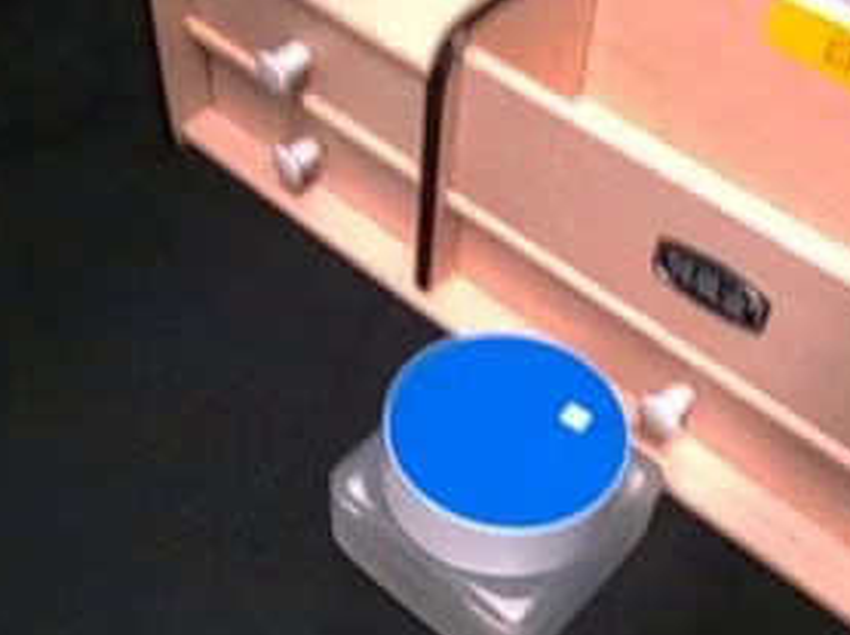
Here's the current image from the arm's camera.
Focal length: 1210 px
How far should the jaws open to grab the blue lid at pixel (501,424)? In centimetres, please.
=> 5.2 centimeters
Where along the depth axis is the blue lid at pixel (501,424), counting from the camera? In centimetres, please.
=> 26.4 centimeters
